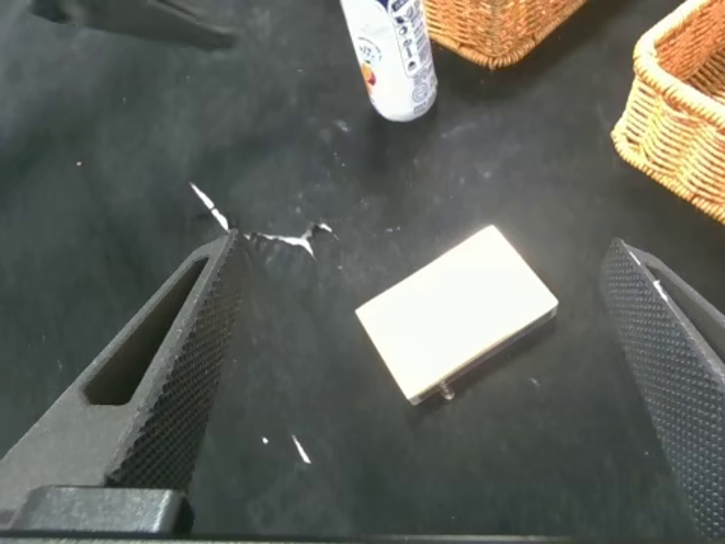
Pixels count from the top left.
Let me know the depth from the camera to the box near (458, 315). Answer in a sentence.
It's about 27.1 centimetres away.
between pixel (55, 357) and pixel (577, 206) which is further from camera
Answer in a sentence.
That's pixel (55, 357).
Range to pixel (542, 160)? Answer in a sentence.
I'd estimate 31.8 centimetres.
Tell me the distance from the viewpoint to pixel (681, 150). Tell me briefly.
Depth: 26.3 centimetres.
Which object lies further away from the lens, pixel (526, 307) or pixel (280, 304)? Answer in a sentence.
The farther one is pixel (280, 304).
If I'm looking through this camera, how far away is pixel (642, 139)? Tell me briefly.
Depth: 28.6 centimetres.
